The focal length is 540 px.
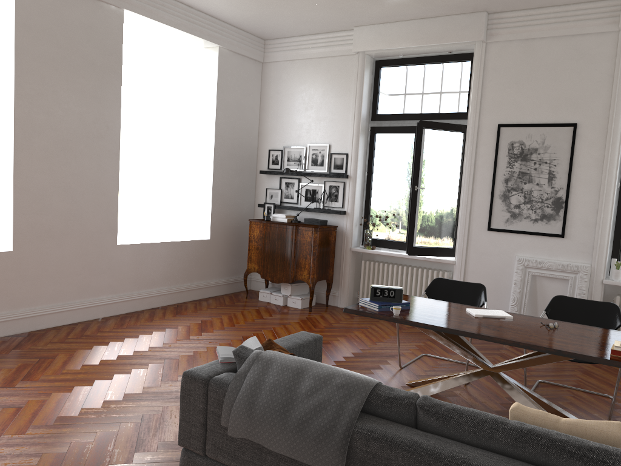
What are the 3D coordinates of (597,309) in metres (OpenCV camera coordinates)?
(2.60, 0.59, 4.87)

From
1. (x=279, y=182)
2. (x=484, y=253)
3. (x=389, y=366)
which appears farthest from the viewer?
(x=279, y=182)

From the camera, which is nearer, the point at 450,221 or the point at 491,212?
the point at 491,212

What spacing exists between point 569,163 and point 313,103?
368 centimetres

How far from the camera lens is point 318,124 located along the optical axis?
26.4 ft

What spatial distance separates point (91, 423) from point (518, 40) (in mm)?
6121

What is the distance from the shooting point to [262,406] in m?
2.70

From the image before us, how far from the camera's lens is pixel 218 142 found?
25.9 ft

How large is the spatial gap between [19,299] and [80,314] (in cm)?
76

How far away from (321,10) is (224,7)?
4.19 ft

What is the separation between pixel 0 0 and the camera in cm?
540

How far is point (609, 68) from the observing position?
598 centimetres

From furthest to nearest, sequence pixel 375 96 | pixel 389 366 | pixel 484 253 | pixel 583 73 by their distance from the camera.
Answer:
pixel 375 96 > pixel 484 253 > pixel 583 73 > pixel 389 366

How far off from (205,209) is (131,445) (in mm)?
4903

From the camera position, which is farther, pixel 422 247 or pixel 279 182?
pixel 279 182

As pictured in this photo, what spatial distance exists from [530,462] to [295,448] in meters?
1.04

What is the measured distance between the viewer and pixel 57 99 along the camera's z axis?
5.74 meters

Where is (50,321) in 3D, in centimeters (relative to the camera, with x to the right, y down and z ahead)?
(-287, 84, 593)

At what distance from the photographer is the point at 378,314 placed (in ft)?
14.1

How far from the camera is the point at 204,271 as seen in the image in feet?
26.1

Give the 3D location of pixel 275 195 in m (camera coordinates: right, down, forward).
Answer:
(-0.55, -0.77, 8.46)

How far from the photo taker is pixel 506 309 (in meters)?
6.71

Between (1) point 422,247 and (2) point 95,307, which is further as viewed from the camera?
(1) point 422,247
